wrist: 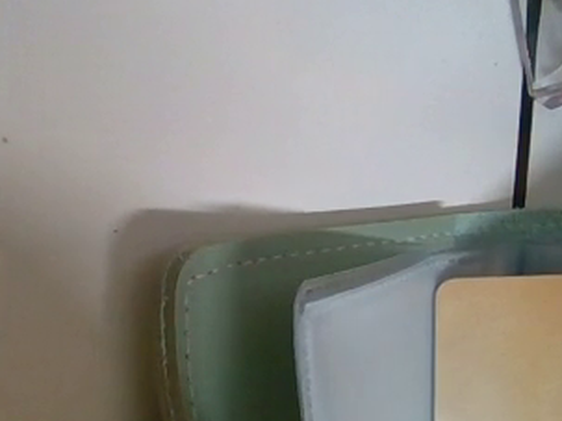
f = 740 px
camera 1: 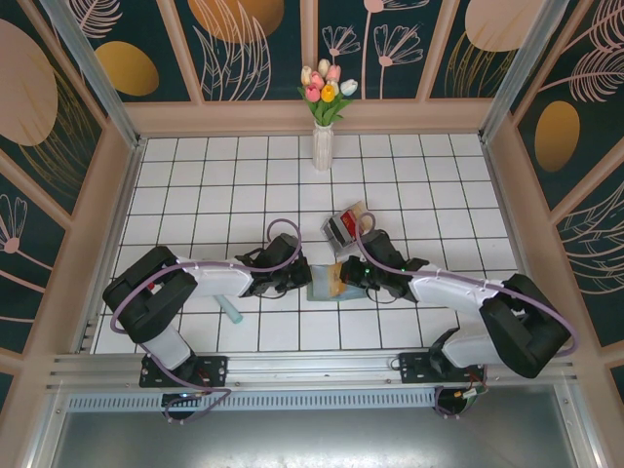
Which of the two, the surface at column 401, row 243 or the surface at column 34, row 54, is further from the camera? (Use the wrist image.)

surface at column 401, row 243

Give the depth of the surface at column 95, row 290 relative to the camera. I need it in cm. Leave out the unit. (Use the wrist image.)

8.4

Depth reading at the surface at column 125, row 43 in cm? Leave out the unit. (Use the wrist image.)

8.4

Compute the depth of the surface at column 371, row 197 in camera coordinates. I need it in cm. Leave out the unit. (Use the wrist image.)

11.4

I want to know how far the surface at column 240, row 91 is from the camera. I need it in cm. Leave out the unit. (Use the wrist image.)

9.5

